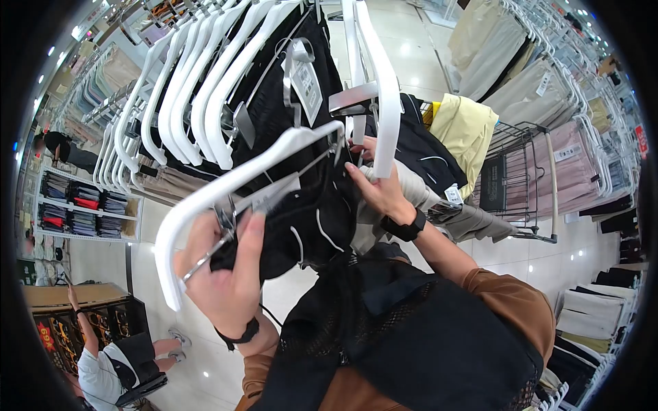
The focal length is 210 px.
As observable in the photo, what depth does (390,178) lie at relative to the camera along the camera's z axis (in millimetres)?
324

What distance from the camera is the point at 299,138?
20.8 centimetres

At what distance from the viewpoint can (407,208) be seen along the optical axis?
34.5 cm

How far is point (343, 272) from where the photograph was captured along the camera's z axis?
407 millimetres

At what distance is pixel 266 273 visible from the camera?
0.687 ft

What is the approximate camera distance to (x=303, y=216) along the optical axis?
0.825 ft

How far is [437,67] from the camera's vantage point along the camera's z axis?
179.1cm

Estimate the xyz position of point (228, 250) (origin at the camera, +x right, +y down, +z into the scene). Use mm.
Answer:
(-79, 32, 142)

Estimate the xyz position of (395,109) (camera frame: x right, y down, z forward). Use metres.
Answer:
(0.034, -0.054, 0.104)

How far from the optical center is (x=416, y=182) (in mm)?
631

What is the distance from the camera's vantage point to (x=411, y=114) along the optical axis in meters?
0.755

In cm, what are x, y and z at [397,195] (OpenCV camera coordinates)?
(10.6, -1.9, 33.7)
